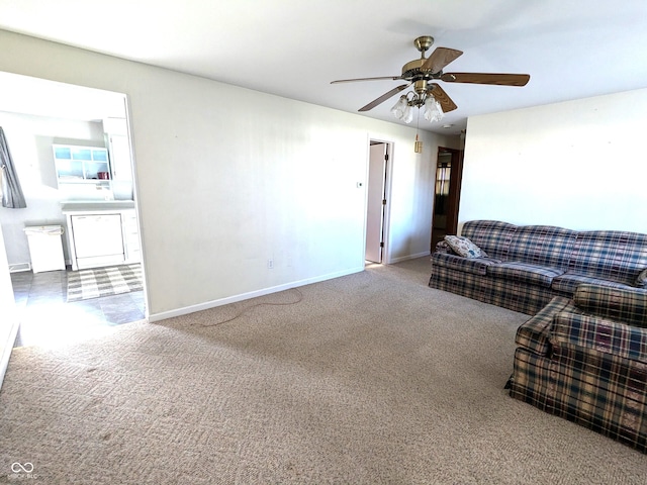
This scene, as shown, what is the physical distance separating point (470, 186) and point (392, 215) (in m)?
1.34

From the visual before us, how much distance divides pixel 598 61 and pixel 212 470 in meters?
4.04

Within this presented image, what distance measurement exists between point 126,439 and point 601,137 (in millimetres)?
5237

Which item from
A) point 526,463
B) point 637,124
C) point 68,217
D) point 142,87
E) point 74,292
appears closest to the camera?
point 526,463

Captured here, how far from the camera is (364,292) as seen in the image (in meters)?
4.07

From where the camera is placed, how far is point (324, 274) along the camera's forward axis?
4578mm

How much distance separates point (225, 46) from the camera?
2363 millimetres

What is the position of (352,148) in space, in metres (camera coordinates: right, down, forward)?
(0.44, -1.46, 4.59)

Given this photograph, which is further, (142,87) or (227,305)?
(227,305)

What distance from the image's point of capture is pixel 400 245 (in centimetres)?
575

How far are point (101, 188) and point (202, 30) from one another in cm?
445

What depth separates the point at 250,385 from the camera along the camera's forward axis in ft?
6.91

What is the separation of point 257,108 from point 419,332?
10.0 ft

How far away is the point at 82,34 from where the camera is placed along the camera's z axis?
86.4 inches

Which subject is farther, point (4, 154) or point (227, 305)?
point (4, 154)

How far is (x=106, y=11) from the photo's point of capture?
6.15 feet

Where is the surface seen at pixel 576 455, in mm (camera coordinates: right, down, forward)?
(1344, 1129, 1582)

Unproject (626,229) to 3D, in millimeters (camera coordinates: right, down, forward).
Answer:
(3457, -144, 3404)

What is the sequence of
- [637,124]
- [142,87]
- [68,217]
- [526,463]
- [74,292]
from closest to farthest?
[526,463] < [142,87] < [637,124] < [74,292] < [68,217]

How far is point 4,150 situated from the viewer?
14.4ft

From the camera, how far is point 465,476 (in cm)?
146

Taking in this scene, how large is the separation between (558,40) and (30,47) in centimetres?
391
